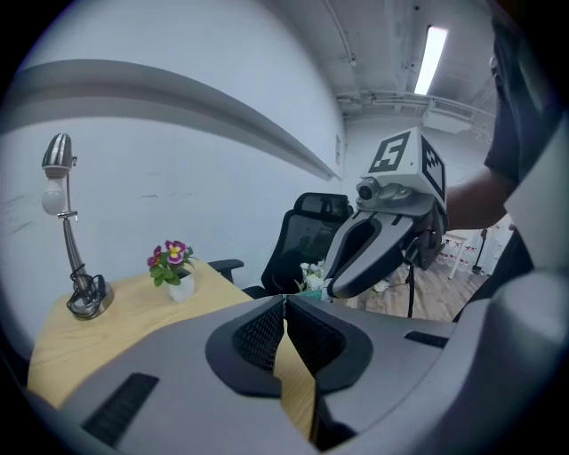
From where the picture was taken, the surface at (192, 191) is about 602 mm away.
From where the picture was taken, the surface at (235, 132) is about 727 mm away.
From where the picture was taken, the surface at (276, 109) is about 784 mm away.
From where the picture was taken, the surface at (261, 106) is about 664 mm away.
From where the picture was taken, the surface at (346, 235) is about 156 mm away.
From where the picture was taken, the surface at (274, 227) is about 1266 mm away.
